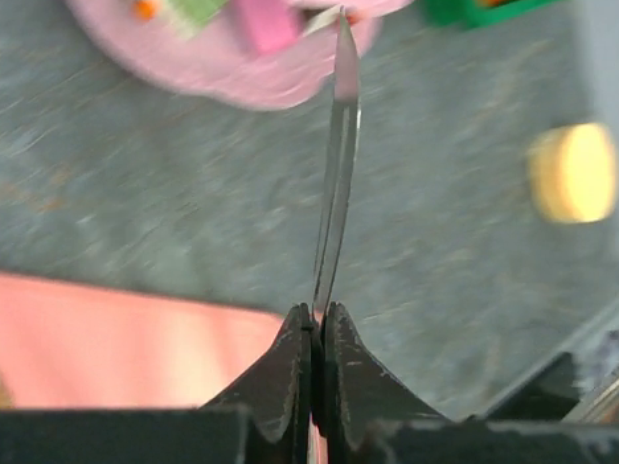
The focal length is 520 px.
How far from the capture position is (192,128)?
1.144ft

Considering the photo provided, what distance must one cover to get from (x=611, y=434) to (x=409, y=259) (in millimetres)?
430

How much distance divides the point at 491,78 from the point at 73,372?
463 millimetres

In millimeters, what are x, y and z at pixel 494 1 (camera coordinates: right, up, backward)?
(162, 201, -453)

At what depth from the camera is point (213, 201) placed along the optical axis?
0.355 metres

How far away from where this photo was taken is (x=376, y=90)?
1.446ft

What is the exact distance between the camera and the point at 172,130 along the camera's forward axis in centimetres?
34.1

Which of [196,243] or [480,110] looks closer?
[196,243]

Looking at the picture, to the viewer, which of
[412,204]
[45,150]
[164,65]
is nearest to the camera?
[45,150]

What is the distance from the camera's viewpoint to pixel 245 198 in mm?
369

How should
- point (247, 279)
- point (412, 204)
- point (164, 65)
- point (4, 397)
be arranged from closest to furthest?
point (4, 397)
point (164, 65)
point (247, 279)
point (412, 204)

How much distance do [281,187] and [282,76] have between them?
0.079 m

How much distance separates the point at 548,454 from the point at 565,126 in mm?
657

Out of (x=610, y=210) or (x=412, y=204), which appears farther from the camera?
(x=610, y=210)

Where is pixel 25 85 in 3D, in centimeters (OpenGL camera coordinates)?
(-15.8, 8.2, -29.5)

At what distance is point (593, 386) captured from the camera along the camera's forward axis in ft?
2.061

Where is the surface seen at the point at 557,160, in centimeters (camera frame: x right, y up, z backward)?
(26.2, 7.5, -53.9)

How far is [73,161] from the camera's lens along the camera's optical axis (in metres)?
0.307

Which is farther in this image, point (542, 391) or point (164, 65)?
point (542, 391)

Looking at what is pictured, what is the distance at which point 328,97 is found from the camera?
413 millimetres

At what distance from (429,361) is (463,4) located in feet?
1.012

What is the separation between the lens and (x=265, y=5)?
1.122 ft

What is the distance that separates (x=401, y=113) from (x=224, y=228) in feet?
0.651
